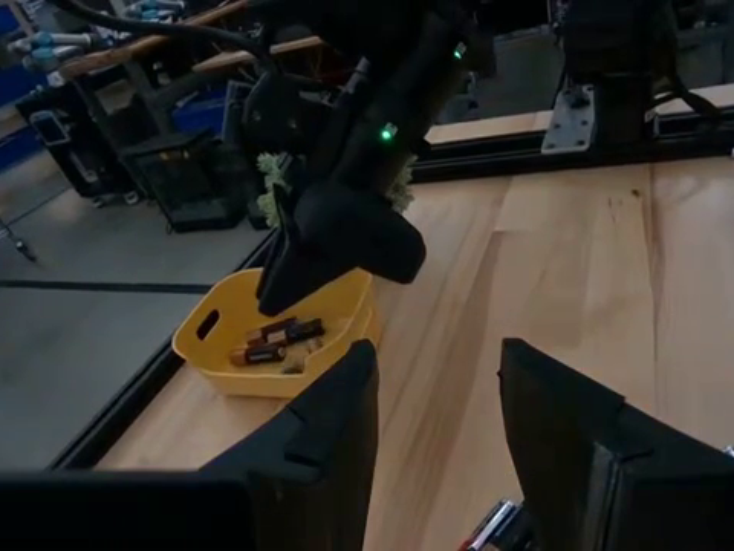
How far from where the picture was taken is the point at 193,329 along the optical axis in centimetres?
40.9

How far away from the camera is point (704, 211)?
0.41 m

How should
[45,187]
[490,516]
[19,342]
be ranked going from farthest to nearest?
[45,187]
[19,342]
[490,516]

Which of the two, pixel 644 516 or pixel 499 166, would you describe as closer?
pixel 644 516

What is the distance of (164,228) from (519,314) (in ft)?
10.34

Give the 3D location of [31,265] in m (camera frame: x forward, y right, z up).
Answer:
(3.442, -2.291, 0.067)

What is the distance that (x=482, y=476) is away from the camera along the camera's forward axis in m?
0.28

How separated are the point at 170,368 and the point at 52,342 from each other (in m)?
2.39

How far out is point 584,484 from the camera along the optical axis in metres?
0.07

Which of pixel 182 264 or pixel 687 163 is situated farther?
pixel 182 264

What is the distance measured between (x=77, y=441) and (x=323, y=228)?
1.007 ft

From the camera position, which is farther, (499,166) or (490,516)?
(499,166)

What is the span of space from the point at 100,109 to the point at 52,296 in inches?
53.43

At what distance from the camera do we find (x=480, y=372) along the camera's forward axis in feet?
1.13

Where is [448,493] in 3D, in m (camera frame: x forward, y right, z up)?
(0.280, 0.047, -0.125)

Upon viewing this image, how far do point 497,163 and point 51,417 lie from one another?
2.05 m

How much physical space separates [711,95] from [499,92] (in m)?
2.74

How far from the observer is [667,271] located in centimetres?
36.4

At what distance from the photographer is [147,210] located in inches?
141.22

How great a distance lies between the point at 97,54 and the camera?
10.540 ft

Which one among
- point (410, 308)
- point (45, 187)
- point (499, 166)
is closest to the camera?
point (410, 308)

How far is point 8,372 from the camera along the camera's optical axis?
7.637 feet

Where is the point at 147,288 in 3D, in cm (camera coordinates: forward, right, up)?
(258.3, -112.7, -6.8)
